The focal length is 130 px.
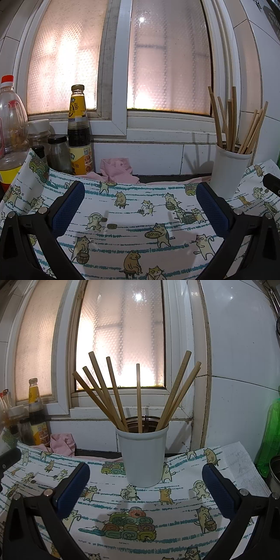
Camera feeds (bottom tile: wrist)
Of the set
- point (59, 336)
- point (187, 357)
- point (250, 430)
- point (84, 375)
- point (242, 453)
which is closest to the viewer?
point (187, 357)

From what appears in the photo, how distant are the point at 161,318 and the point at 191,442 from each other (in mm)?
453

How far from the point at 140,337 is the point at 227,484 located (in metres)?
0.472

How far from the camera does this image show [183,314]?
260mm

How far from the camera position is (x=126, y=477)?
0.253 m

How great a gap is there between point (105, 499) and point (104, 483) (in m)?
0.043

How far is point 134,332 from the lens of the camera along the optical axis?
39.7 cm

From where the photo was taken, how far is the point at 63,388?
34.2 cm

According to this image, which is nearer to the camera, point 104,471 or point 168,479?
point 168,479

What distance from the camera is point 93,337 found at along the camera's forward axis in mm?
397

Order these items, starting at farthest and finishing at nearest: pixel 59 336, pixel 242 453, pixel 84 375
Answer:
pixel 84 375 > pixel 59 336 > pixel 242 453

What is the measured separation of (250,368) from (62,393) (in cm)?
48.8

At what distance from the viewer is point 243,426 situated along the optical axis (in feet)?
0.732

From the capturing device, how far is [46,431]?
0.355 m

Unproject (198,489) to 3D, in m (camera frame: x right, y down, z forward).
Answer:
(0.104, 0.125, 0.197)

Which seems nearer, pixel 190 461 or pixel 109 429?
pixel 190 461

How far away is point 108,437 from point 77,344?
0.363 m

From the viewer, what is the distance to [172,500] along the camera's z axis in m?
0.186

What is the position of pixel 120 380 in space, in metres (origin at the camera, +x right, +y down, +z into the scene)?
(-0.065, -0.129, 0.418)

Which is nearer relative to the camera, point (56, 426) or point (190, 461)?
point (190, 461)

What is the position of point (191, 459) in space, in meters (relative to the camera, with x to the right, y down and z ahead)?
(0.102, 0.078, 0.241)

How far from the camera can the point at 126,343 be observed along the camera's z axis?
401 millimetres

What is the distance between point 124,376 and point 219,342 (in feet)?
0.993
